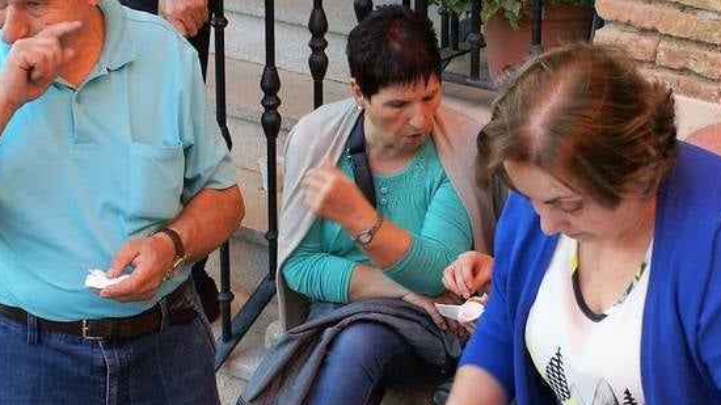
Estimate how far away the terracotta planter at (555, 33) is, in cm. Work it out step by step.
Edge pixels: (485, 54), (591, 8)
True size ≈ 35.8 cm
Apparent size = √((591 - 485)² + (54 - 8)²) = 116 px
Focal length ≈ 1710 px
Distance from the camera = focal length · true size / apparent size = 1710 · 35.8 / 116 = 527.7 cm
